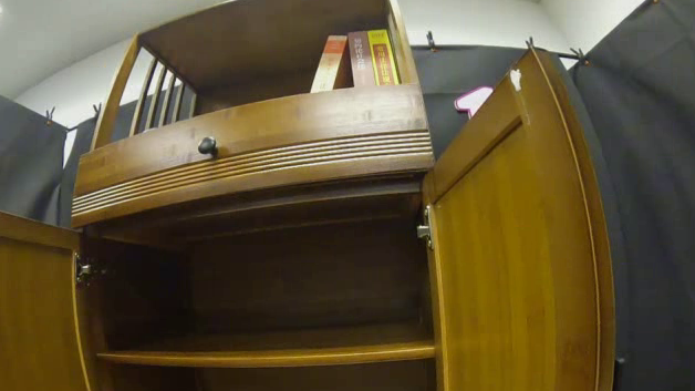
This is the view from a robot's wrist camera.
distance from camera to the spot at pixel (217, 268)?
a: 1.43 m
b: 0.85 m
b
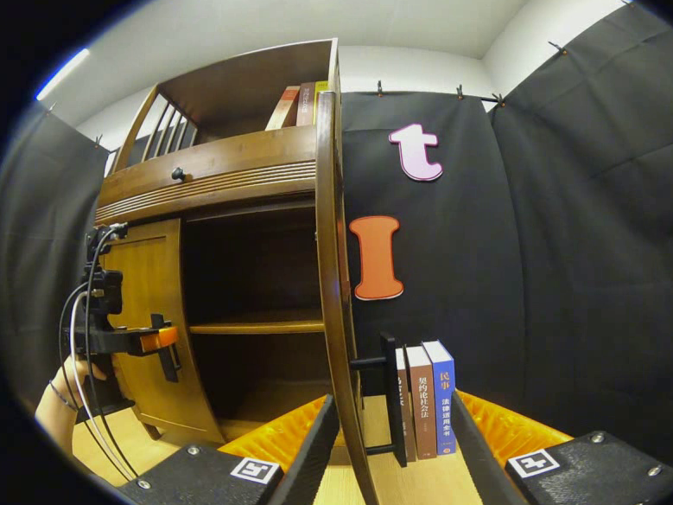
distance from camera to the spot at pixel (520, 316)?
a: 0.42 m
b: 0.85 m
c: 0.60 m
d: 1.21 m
b
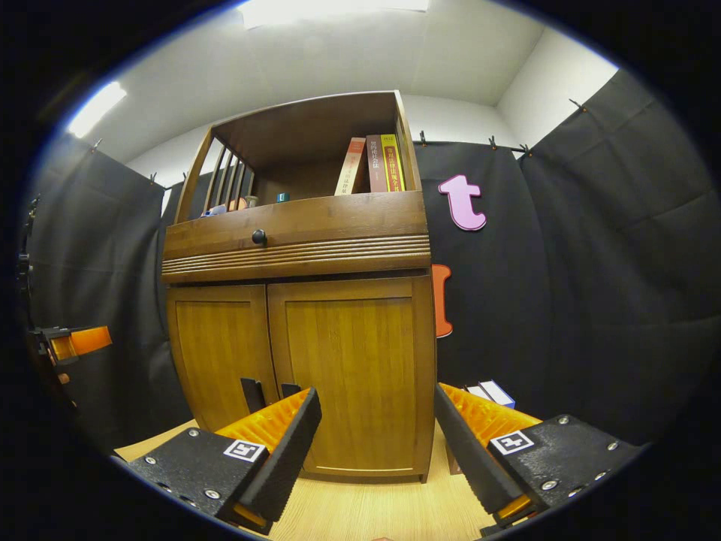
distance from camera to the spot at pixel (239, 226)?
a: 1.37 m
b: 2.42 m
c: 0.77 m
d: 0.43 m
d
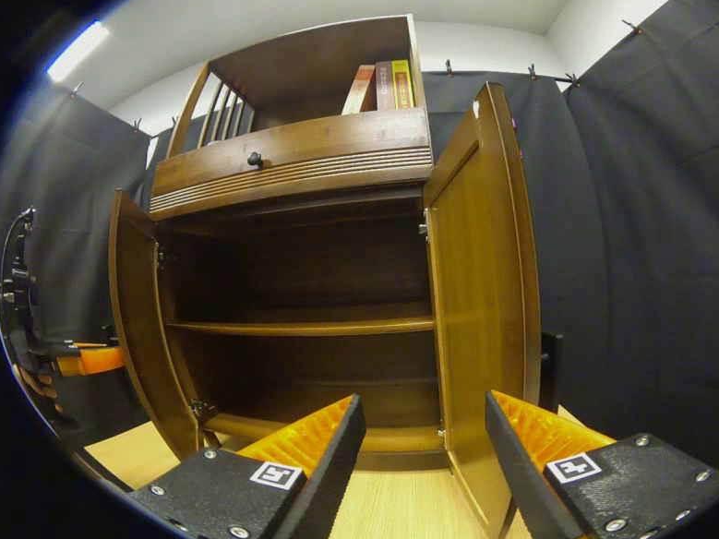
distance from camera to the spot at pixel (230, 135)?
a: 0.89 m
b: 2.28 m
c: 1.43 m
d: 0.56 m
a
